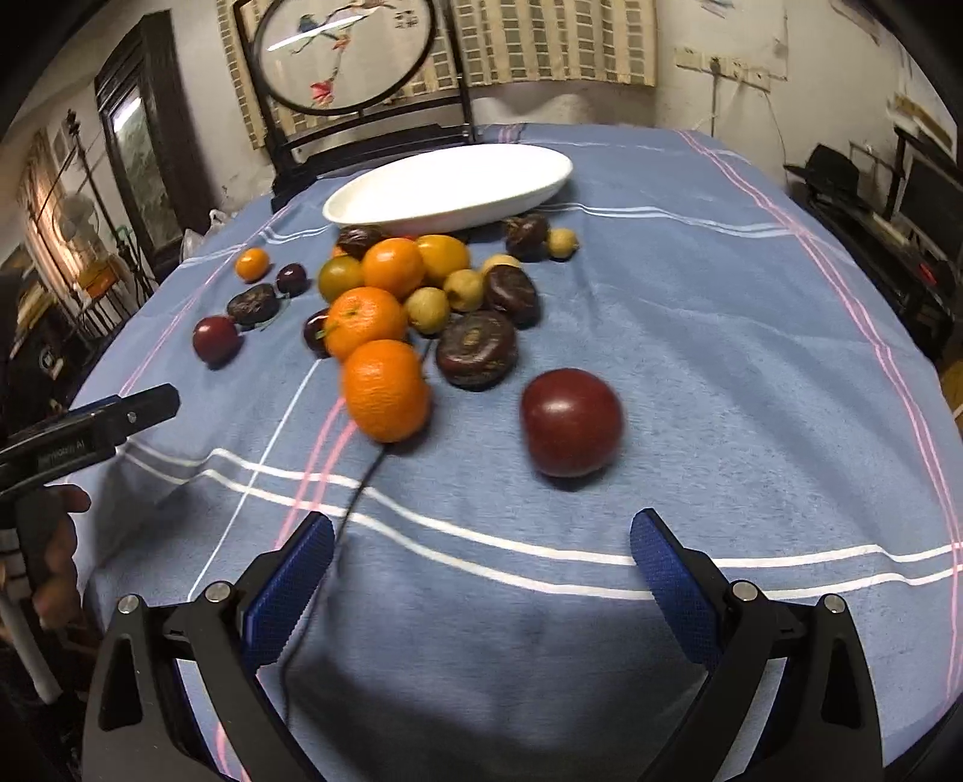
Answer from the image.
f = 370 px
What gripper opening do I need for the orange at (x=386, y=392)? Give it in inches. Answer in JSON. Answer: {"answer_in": 1.3}
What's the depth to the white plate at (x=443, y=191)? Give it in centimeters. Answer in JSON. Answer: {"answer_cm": 35.5}
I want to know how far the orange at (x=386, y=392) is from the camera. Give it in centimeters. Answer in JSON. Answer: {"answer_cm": 13.9}
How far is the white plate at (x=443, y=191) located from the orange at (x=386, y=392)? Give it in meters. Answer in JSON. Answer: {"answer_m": 0.318}
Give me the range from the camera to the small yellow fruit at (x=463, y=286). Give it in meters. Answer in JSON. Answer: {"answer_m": 0.203}
